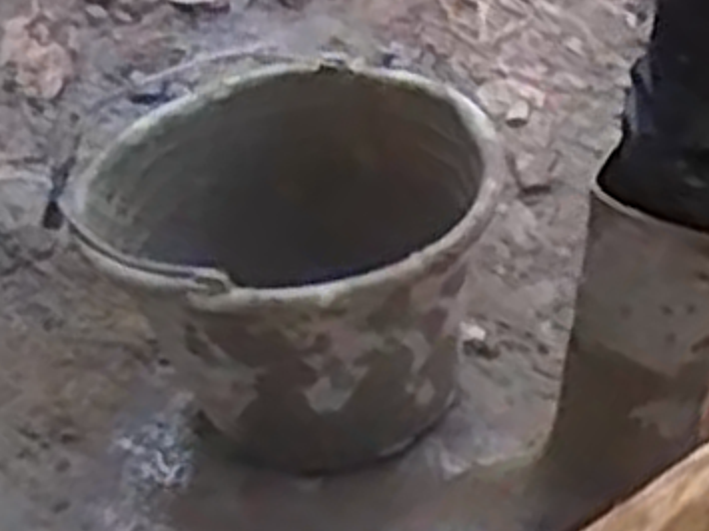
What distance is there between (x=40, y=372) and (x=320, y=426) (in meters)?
0.267

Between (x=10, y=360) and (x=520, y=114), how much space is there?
1.806 feet

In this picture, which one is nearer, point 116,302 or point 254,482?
point 254,482

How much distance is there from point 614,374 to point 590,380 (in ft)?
0.052

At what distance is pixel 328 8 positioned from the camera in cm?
154.2

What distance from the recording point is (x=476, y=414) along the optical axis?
1115mm

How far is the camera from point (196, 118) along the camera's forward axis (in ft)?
3.672

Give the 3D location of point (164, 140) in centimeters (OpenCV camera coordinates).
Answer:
(-14.6, -9.6, 110.5)

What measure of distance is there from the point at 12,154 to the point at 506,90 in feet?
1.585

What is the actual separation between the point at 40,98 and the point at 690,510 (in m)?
1.071

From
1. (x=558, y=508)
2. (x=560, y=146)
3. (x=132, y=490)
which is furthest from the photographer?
(x=560, y=146)

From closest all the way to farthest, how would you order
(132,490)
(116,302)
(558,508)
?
1. (558,508)
2. (132,490)
3. (116,302)

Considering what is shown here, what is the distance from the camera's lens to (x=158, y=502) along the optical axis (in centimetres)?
105.6

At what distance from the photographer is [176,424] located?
1121 mm

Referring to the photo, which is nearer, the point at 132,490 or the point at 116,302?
the point at 132,490

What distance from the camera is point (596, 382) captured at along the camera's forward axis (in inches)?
36.58

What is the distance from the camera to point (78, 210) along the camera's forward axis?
1033 mm

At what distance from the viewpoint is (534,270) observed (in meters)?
1.261

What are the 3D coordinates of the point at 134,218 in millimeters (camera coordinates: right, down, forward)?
(-165, -35, 1080)

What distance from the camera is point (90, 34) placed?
59.15 inches

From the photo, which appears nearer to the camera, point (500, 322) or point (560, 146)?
point (500, 322)

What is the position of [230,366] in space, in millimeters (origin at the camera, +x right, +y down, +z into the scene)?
(-86, 70, 999)

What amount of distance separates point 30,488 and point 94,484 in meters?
0.049
